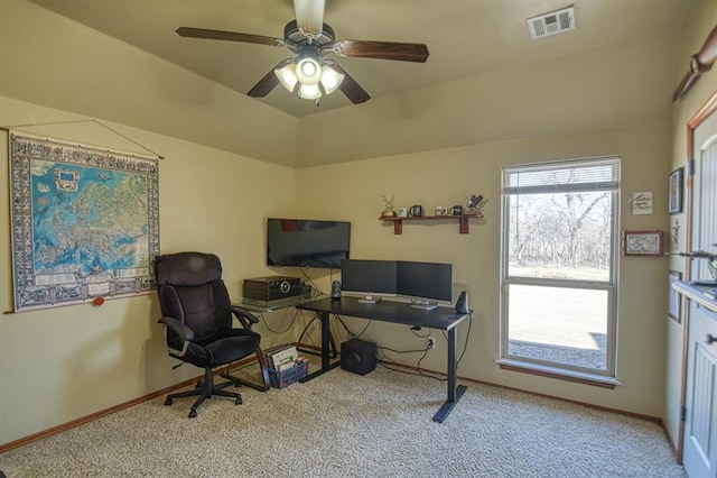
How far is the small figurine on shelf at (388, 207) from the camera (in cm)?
392.2
